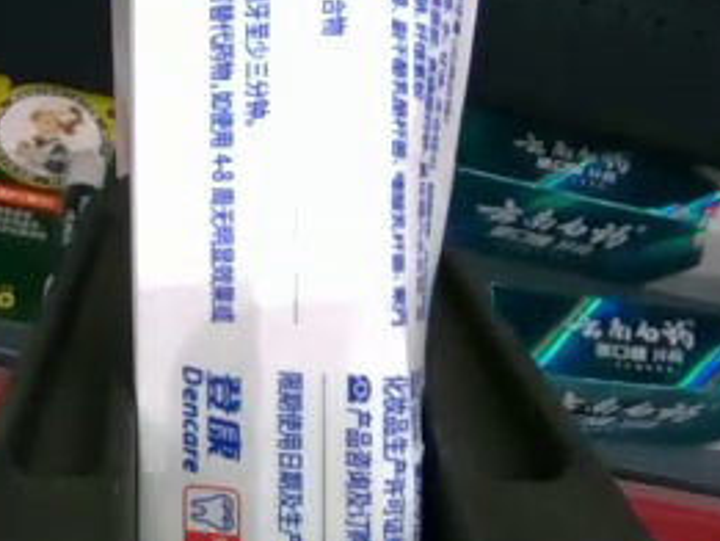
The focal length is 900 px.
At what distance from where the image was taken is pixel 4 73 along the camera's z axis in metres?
0.406

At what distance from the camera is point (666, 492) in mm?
384

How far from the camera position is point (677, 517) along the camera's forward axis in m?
0.393

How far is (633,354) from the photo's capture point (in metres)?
0.364

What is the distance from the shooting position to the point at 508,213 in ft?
1.345

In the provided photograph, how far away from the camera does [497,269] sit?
0.431m

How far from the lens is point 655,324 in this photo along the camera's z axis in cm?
37.6

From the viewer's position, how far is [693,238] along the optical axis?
431 mm

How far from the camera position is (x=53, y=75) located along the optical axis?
414 mm
